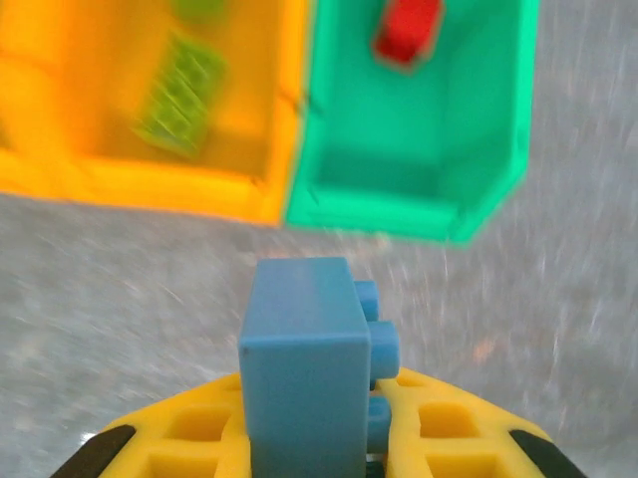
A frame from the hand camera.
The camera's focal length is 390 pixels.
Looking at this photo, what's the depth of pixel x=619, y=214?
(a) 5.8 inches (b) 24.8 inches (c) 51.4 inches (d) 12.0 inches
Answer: d
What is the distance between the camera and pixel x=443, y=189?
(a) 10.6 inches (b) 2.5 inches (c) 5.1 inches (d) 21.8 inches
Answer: a
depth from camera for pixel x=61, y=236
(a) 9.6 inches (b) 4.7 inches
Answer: a
